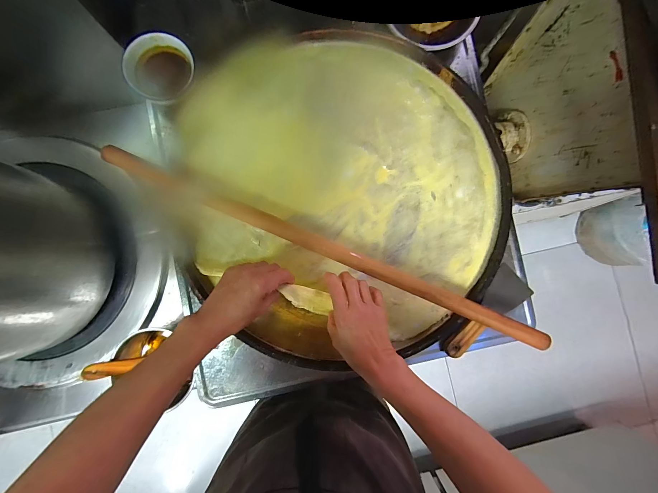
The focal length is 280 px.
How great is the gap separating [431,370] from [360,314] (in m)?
1.087

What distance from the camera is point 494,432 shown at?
1.283m

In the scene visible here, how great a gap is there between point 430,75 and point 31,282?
2.375 feet

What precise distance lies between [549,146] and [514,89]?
0.577 feet

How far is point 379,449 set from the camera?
18.13 inches

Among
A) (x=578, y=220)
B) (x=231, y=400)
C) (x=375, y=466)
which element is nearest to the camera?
(x=375, y=466)

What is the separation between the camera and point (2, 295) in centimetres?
40.8

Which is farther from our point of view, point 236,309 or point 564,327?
point 564,327

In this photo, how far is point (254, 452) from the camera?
441 mm

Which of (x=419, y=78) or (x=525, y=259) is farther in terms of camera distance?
(x=525, y=259)

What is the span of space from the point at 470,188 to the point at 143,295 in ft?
2.297

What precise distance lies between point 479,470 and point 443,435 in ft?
0.123

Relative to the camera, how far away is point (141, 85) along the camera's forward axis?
18.91 inches

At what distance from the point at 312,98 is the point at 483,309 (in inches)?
16.68

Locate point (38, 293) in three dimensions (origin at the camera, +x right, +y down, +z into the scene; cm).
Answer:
(-47.0, 7.7, 45.7)

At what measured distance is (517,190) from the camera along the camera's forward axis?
0.717 meters

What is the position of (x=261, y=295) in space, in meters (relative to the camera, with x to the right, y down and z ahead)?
(-0.078, 0.056, 0.327)

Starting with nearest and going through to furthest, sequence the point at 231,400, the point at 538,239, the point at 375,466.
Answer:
the point at 375,466, the point at 231,400, the point at 538,239

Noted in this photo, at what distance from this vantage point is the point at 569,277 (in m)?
1.430

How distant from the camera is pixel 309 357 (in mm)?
439

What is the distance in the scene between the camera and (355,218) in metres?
0.462

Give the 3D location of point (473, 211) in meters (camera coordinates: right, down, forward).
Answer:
(0.241, -0.058, 0.470)

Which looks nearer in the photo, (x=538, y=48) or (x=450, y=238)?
(x=450, y=238)
